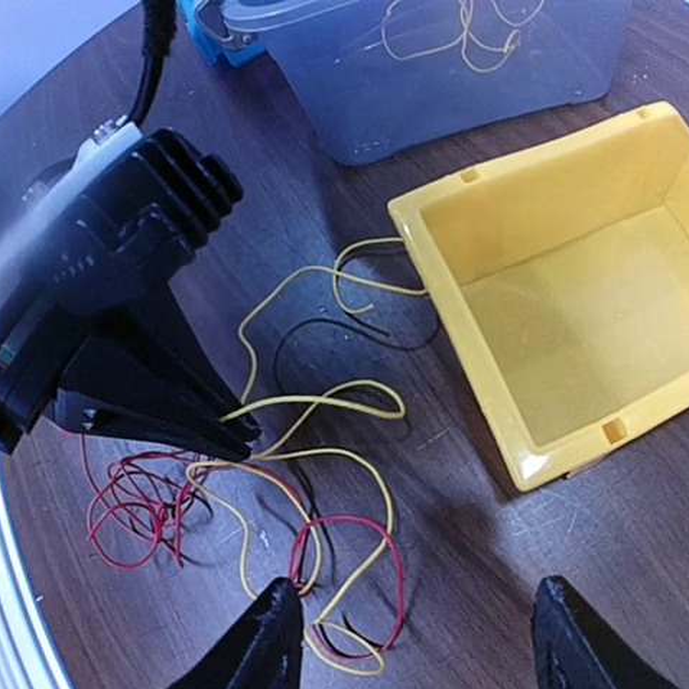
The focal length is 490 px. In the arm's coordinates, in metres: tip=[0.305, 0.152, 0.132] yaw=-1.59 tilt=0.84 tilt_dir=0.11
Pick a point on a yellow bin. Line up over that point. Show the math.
Yellow bin: pixel (607, 285)
Where the gripper would land: (458, 574)
Gap right in the picture ≈ 0.085 m
Gap up in the picture ≈ 0.136 m
Picture right, in the arm's axes = (cos(yaw), sin(yaw)) = (cos(-1.59), sin(-1.59)) = (-0.019, -1.000)
Picture up, in the arm's axes = (-sin(yaw), cos(yaw)) = (1.000, -0.019)
Move = gap right · picture right + gap up · picture up = 0.085 · (-0.019, -1.000) + 0.136 · (1.000, -0.019) = (0.134, -0.088) m
New position = tip + move = (0.305, 0.152) + (0.134, -0.088) = (0.439, 0.064) m
Distance to move = √(0.134² + (-0.088)²) = 0.160 m
Lined up before moving (within 0.02 m)? 0.160 ≥ 0.02, so no
